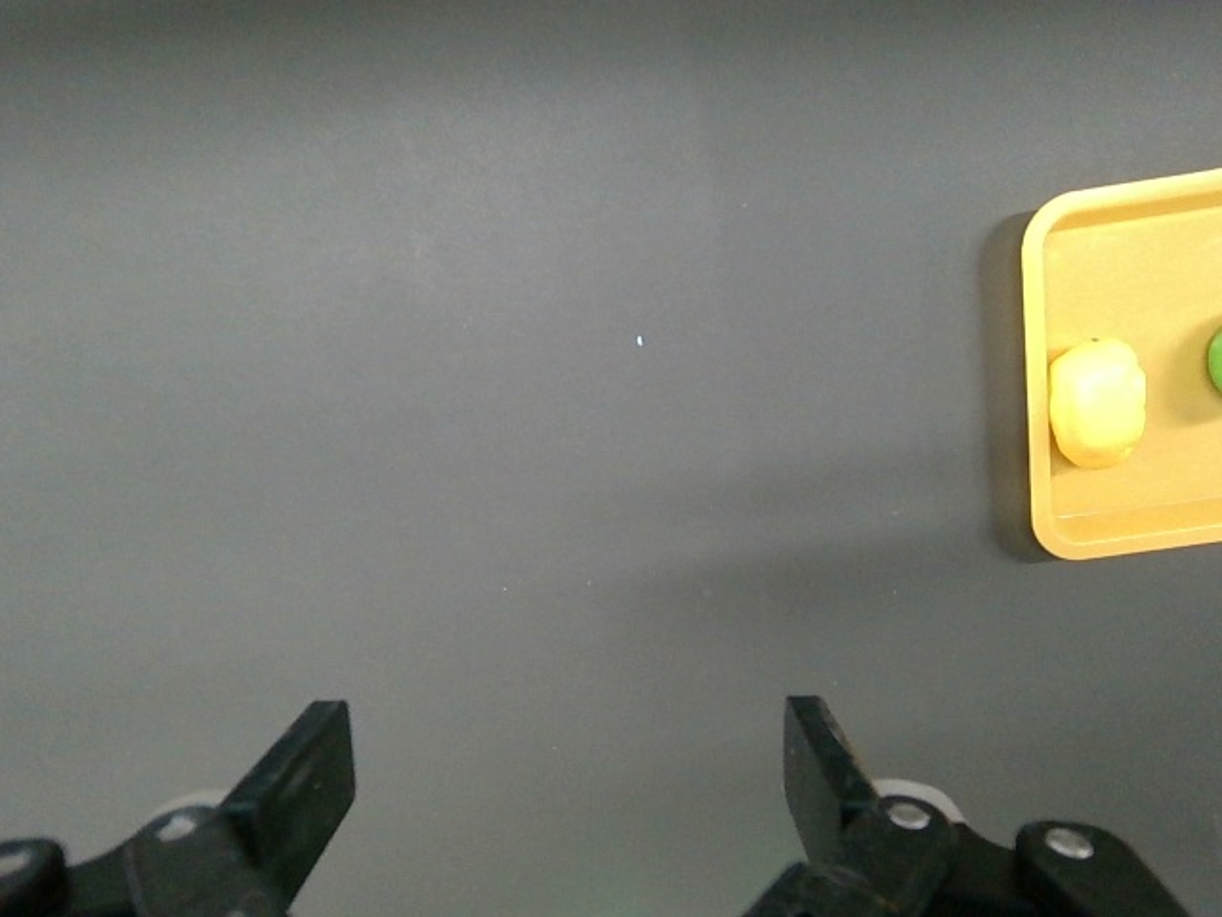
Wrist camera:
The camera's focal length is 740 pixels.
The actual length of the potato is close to ninety millimetres.
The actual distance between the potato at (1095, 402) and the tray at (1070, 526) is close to one hundred six millimetres.
